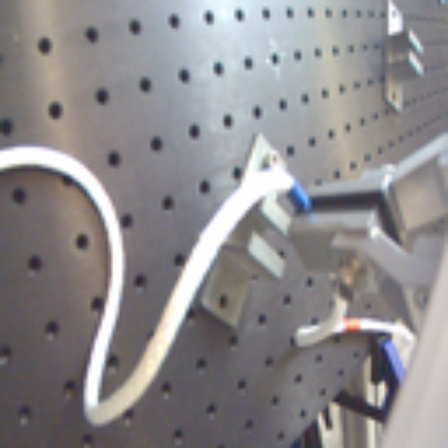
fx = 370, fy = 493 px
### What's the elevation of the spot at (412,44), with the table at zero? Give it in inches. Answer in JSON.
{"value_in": 1.0}

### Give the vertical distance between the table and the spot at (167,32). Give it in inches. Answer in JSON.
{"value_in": 0.0}

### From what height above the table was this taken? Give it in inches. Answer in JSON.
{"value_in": 6.8}

